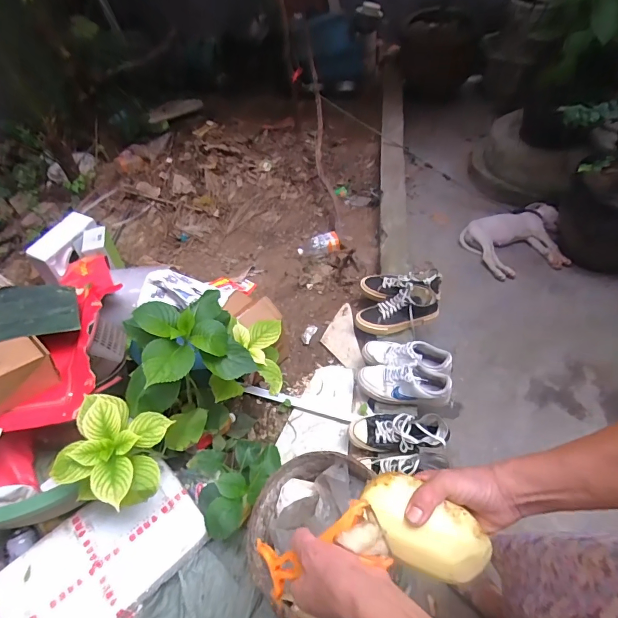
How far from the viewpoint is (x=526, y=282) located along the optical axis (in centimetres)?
168.4

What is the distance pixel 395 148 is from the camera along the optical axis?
6.468 feet

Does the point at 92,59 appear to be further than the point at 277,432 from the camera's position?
Yes

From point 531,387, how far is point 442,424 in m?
0.570

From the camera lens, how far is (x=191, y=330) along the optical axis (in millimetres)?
908

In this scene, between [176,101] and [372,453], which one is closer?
[372,453]

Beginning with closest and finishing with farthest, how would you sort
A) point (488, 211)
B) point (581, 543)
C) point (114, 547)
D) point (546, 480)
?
point (546, 480)
point (581, 543)
point (114, 547)
point (488, 211)

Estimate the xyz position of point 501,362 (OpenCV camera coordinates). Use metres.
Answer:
(0.702, 0.195, 1.490)

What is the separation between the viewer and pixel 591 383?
1.415 m

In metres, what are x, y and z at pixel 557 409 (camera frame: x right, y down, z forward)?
(0.824, 0.332, 1.354)

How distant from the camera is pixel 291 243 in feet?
5.730

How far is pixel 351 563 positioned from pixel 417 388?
805 mm

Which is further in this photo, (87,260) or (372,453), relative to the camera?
(87,260)

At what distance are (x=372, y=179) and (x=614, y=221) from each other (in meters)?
1.035

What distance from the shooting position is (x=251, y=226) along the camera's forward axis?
5.974 ft

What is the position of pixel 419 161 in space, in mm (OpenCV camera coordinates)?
(585, -784, 2162)

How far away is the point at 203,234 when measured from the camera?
1.817 m

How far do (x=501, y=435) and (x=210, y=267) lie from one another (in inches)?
48.28

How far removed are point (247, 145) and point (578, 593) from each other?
2109 mm

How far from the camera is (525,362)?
147.8 centimetres

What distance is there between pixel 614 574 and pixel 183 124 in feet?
8.270

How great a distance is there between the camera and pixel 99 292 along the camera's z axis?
49.90 inches

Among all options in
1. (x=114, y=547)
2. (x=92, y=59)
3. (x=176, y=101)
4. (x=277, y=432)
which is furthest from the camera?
(x=176, y=101)
